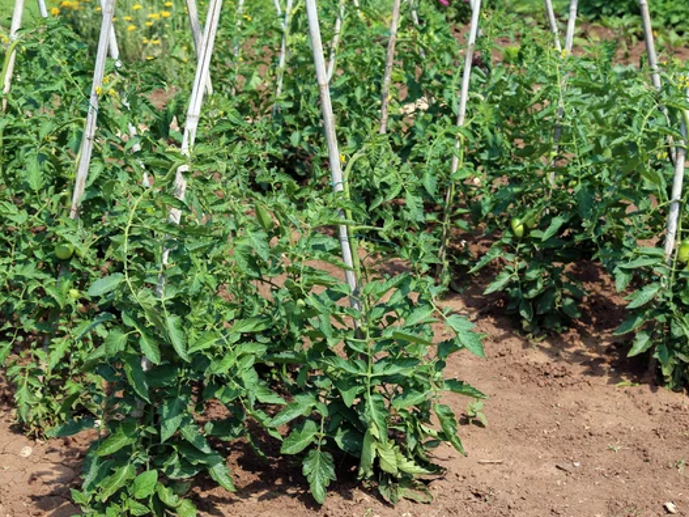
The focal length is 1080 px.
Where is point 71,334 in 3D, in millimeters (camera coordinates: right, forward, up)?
(-990, 3920, -275)

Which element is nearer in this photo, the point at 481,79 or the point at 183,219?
the point at 183,219

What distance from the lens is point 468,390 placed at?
3714 millimetres

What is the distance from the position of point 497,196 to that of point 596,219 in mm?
562

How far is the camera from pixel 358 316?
367 cm

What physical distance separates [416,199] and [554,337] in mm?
973

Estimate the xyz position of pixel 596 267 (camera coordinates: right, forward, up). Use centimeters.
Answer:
(128, 543, -5)

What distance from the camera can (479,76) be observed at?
18.0 feet

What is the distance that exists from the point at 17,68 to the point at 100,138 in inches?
30.1

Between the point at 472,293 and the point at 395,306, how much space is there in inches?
69.1

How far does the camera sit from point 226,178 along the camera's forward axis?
3866mm

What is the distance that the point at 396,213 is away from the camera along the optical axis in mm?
5693

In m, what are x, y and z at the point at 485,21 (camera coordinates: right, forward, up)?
(0.78, 5.97, 1.31)

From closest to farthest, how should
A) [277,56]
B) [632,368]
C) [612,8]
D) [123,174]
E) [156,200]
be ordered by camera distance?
[156,200]
[123,174]
[632,368]
[277,56]
[612,8]

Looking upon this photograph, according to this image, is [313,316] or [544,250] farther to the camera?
[544,250]

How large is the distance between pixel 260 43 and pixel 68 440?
9.74 feet

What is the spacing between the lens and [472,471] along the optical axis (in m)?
4.06

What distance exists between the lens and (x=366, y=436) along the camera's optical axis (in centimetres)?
366

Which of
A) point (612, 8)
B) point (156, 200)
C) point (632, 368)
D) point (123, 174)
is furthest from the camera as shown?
point (612, 8)

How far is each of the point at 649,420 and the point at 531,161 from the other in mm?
1284

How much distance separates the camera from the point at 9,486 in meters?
3.88

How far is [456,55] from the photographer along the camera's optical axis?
5.84 meters

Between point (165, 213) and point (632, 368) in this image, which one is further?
point (632, 368)
